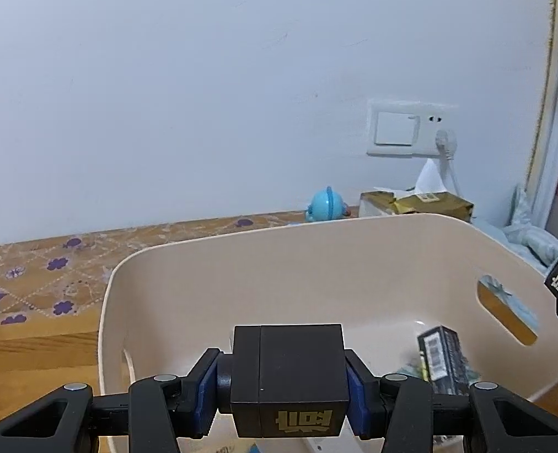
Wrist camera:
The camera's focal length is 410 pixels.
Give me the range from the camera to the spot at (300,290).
Maybe 34.1cm.
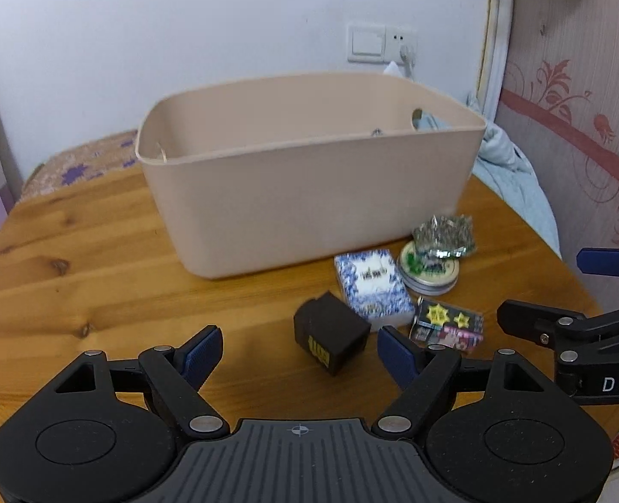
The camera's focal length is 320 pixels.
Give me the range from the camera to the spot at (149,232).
Maybe 31.0cm.
